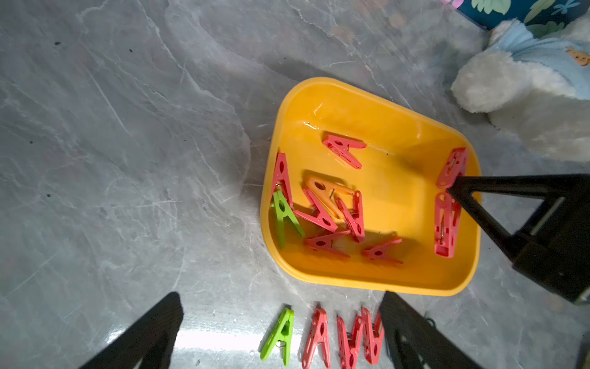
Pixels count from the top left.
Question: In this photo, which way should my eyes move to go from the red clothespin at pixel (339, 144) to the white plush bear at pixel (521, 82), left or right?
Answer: right

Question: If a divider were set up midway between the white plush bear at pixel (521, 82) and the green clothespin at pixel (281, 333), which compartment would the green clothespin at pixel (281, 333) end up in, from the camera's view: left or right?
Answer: left

